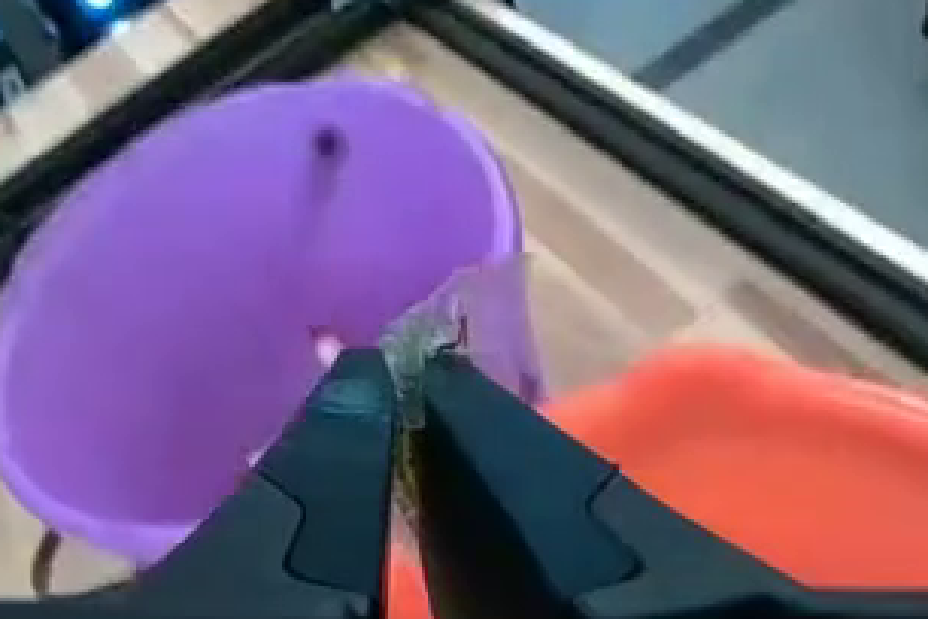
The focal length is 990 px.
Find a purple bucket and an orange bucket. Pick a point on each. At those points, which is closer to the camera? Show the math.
Purple bucket: at (286, 213), depth ≈ 38.9 cm
Orange bucket: at (859, 483), depth ≈ 20.9 cm
Depths: 20.9 < 38.9
Closer to the camera: orange bucket
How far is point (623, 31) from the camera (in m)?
1.81
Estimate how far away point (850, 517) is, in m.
0.22
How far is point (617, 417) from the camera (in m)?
0.22
